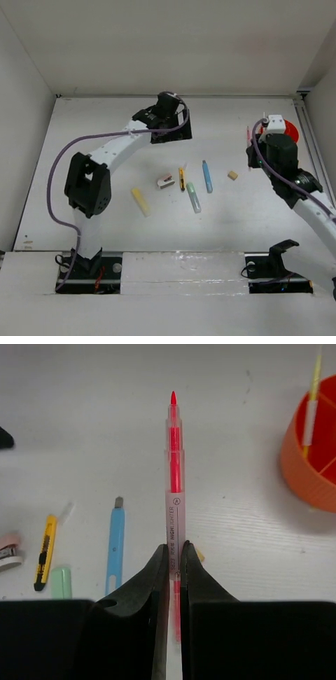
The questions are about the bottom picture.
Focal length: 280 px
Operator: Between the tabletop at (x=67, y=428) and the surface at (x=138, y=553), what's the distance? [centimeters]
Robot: It's about 22.8 cm.
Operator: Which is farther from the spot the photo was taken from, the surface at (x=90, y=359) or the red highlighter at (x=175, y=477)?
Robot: It would be the surface at (x=90, y=359).
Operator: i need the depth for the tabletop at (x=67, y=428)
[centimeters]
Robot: The depth is 43.8 cm.
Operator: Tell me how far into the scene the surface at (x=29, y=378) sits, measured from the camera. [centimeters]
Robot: The depth is 47.5 cm.
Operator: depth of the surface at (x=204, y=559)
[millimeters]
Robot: Looks like 355 mm.
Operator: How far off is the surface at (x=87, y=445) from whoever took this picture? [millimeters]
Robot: I'd say 425 mm.
